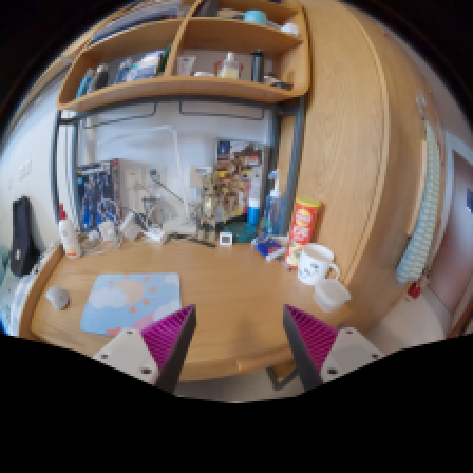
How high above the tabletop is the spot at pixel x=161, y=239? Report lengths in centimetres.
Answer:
2.6 cm
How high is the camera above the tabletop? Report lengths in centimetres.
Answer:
33.2 cm
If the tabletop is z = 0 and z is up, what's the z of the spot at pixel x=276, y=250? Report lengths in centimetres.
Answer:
2.6 cm
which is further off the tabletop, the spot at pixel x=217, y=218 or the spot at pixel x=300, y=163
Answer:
The spot at pixel x=300, y=163
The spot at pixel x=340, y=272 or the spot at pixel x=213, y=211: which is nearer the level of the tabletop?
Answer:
The spot at pixel x=340, y=272
